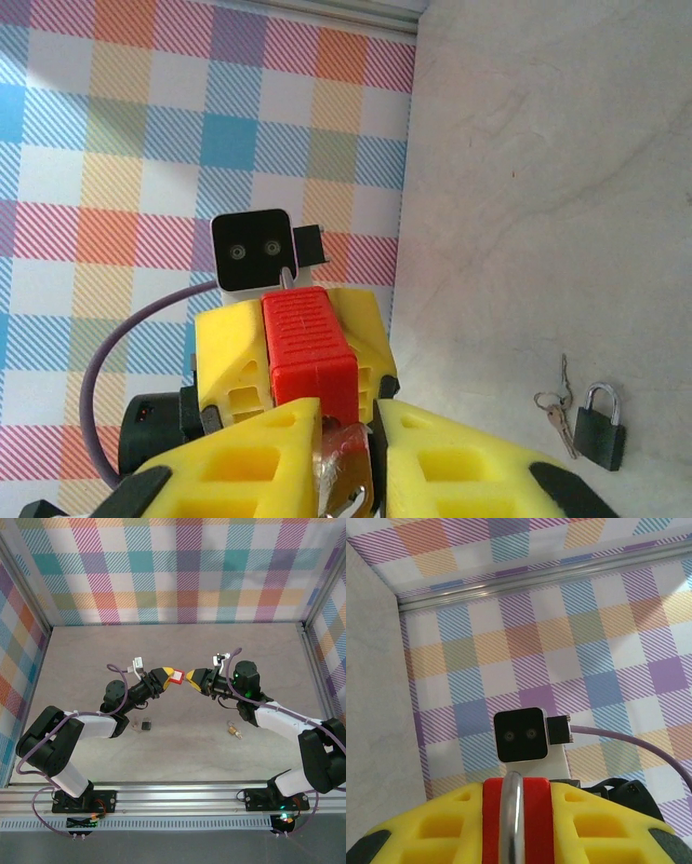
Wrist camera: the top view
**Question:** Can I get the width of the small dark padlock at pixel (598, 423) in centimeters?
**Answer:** 3.1

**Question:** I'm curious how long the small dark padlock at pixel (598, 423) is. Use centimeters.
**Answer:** 5.1

